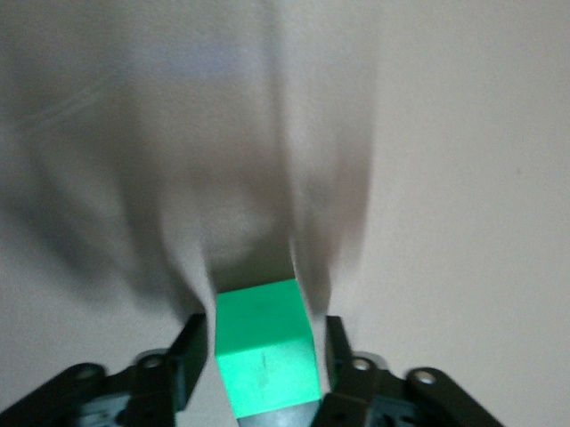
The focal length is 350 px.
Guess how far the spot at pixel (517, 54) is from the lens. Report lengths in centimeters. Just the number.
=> 12.6
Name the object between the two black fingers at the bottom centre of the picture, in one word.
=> Cube
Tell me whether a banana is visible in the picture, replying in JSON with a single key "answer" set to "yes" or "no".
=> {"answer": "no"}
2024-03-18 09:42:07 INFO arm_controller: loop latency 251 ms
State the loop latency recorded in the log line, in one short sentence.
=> The loop latency is 251 ms.
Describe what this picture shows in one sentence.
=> A green cube sits between two black gripper fingers in front of a plain pale surface with soft shadows on it.
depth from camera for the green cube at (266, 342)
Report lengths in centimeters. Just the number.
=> 12.4
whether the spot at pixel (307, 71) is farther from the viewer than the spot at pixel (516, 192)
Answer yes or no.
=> no
